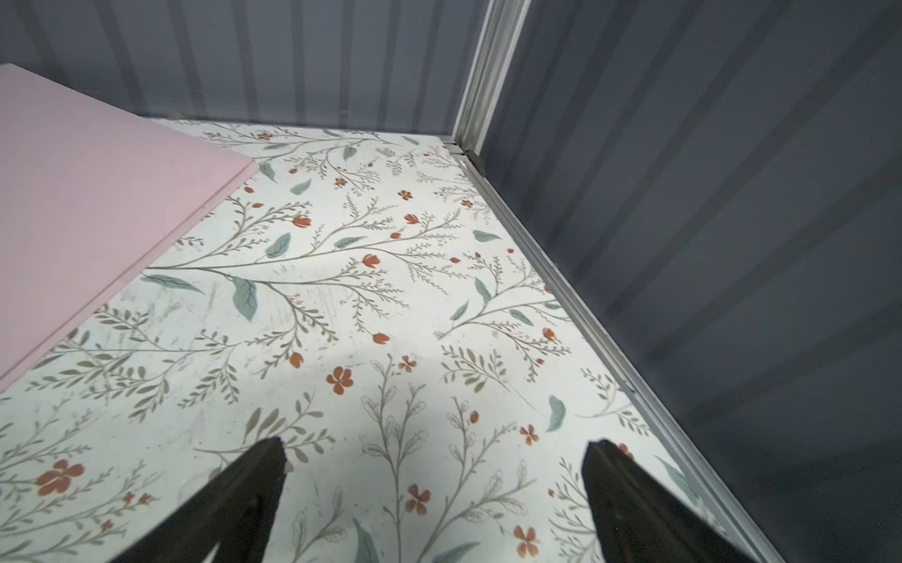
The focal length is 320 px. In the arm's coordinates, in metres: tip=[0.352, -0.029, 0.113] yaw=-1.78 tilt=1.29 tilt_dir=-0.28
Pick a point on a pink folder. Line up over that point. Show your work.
Pink folder: at (97, 194)
Going straight down, the gripper lands at: (391, 531)
Error right in the image ≈ -0.250 m
Error up in the image ≈ 0.180 m
Image right, in the arm's axes = (cos(yaw), sin(yaw)) = (cos(-1.78), sin(-1.78)) = (-0.208, -0.978)
Image up, in the arm's axes = (-sin(yaw), cos(yaw)) = (0.978, -0.208)
Move = error right × image right + error up × image up = -0.250 × (-0.208, -0.978) + 0.180 × (0.978, -0.208) = (0.228, 0.207) m
Goal = tip + move = (0.352, -0.029) + (0.228, 0.207) = (0.580, 0.178) m
Length of the move = √(0.228² + 0.207²) = 0.308 m
Already lined up (within 0.02 m)? 0.308 ≥ 0.02, so no
